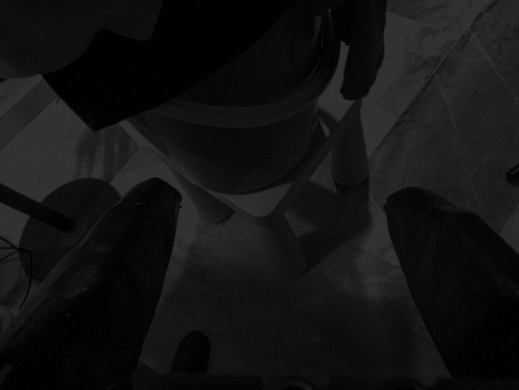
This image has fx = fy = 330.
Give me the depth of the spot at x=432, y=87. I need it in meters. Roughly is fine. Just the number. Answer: 0.81
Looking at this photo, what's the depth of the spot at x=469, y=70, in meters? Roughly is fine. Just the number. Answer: 0.81
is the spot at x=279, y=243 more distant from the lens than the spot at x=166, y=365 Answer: no
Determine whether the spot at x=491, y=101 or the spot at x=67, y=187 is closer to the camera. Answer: spot at x=491, y=101
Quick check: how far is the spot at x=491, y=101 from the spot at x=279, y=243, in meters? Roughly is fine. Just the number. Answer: 0.62
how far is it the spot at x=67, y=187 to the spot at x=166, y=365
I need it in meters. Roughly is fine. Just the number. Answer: 0.56
